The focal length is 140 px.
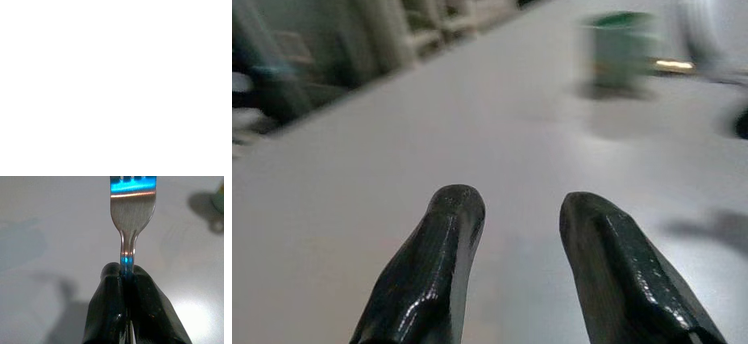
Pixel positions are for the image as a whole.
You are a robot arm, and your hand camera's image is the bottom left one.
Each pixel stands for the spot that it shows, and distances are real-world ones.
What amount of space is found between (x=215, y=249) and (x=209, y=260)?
0.84 inches

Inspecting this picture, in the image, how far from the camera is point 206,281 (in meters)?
0.153

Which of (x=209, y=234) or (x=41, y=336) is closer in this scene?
(x=41, y=336)

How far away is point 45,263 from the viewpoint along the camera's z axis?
0.159 meters

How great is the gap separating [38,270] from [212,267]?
19.8 centimetres

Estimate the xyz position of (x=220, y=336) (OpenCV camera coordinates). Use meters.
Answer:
(0.096, 0.069, 0.125)

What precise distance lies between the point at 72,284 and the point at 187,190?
0.240 m

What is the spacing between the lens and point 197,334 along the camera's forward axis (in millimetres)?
126

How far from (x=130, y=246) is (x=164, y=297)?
0.036 metres

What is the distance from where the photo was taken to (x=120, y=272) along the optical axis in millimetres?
84

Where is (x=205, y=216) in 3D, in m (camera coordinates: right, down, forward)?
(0.140, -0.064, 0.208)

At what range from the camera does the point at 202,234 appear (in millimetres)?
190

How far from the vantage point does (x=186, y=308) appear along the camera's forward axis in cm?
13.8

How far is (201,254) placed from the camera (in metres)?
0.172

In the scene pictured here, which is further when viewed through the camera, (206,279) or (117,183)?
(206,279)

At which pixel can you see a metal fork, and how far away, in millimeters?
[133, 207], 92 millimeters

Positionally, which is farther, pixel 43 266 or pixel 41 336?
pixel 43 266

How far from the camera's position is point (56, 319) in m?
0.128
